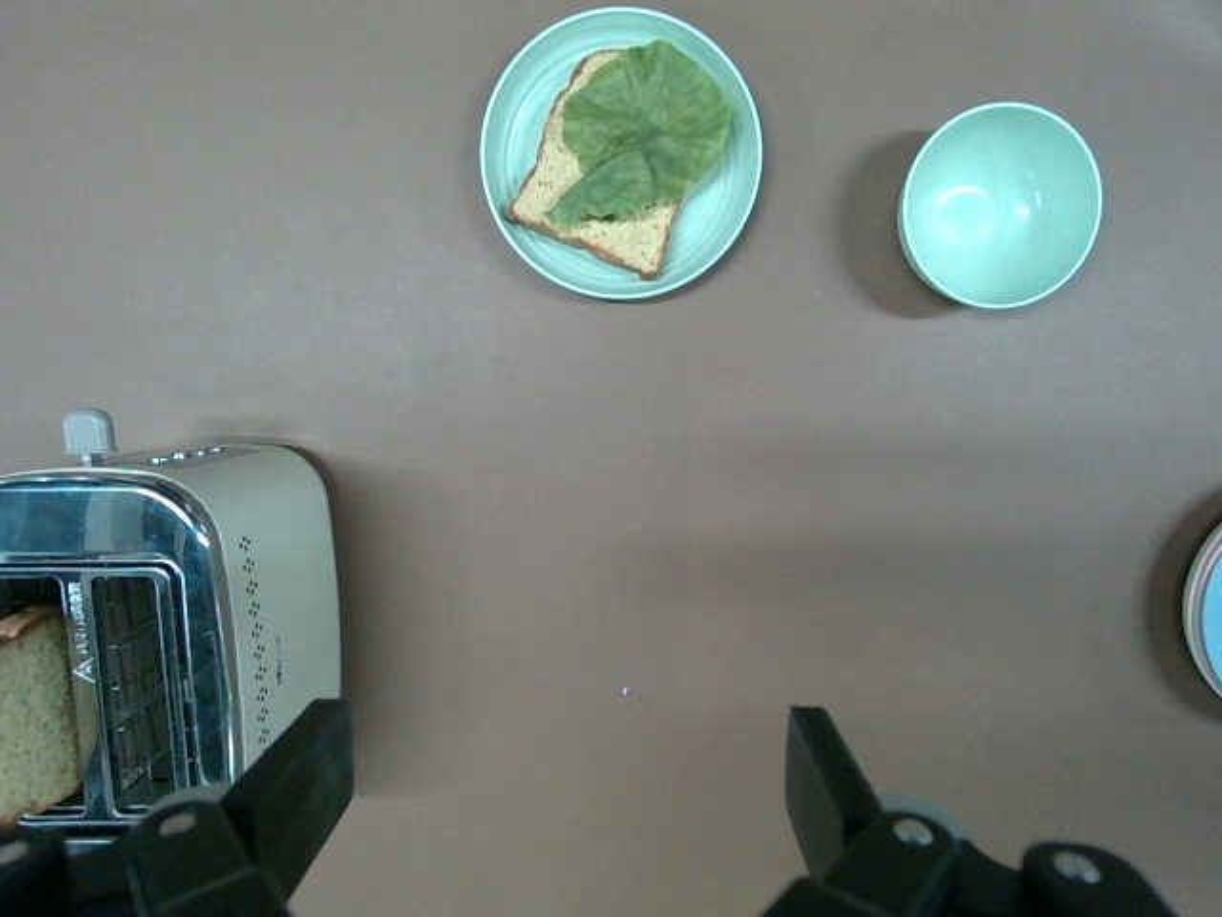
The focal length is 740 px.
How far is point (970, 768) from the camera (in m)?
0.596
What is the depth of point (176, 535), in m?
0.393
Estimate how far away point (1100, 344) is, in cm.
55.6
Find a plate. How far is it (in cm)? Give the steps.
Pixel: (718, 205)
Endpoints: (480, 153), (760, 153)
Span in the image = 760 - 480 = 280 px
Actual span ~ 19.9 cm
Distance = focal length * actual span / span in the image = 740 * 19.9 / 280 = 52.6 cm
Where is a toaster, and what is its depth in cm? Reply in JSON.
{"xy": [184, 562], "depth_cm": 39.4}
